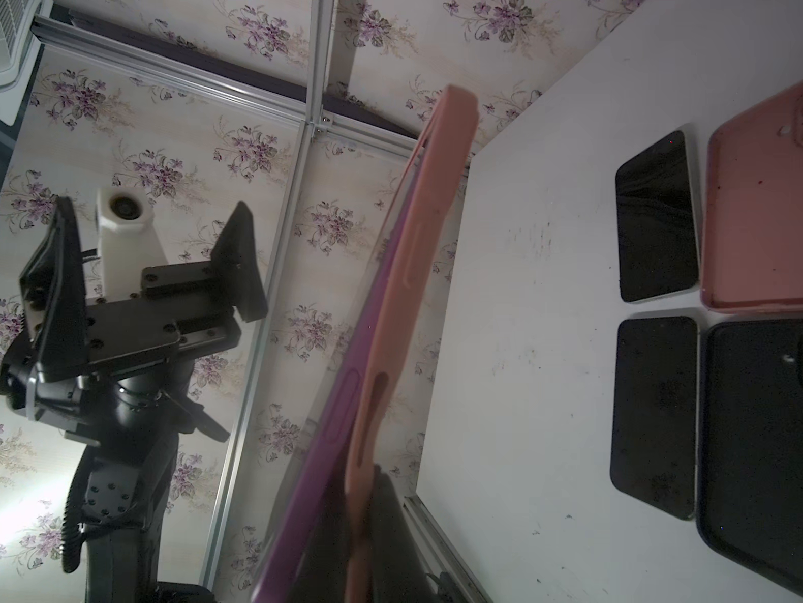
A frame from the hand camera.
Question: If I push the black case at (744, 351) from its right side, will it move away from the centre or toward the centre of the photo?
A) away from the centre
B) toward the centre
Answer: B) toward the centre

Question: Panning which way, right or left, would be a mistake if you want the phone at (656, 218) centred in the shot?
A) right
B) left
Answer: B) left

